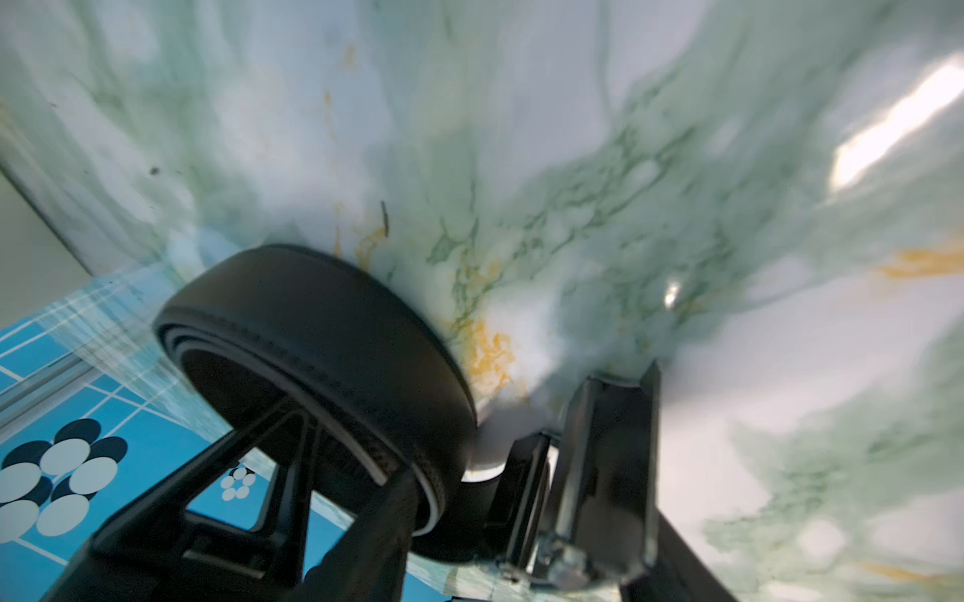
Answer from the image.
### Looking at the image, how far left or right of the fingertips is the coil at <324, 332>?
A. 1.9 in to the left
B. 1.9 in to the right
A

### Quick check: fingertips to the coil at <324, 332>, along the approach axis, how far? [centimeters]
1.3 cm.

